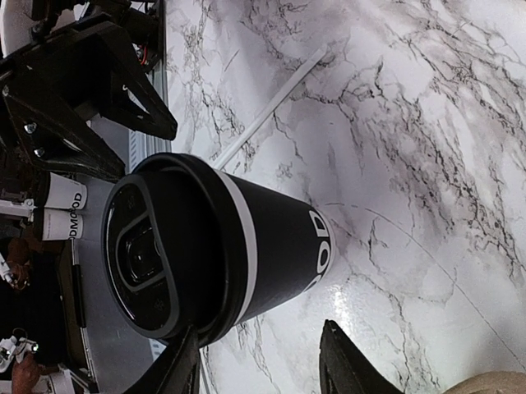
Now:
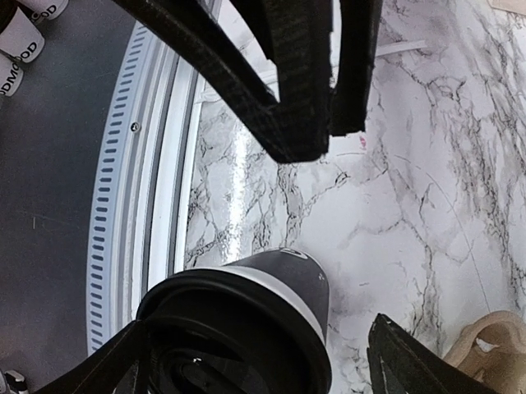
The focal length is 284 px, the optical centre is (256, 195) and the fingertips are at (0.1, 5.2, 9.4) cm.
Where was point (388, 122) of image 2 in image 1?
[310, 170]
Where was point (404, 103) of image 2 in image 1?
[321, 137]
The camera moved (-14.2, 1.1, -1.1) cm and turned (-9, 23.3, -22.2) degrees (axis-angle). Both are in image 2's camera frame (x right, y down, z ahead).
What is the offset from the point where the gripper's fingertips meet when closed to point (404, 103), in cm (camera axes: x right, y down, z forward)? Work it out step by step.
In image 1: (321, 137)
Lens distortion: too large to triangulate
Estimated depth ≈ 21.1 cm
Right of the camera ≈ 12.7 cm
Down from the camera ≈ -7.8 cm
From the fingertips = (right, down, depth) - fingertips = (12.7, -7.8, 21.1) - (0.1, 5.2, 9.4) = (12.6, -13.0, 11.7) cm
Is that point where the fingertips would close? no
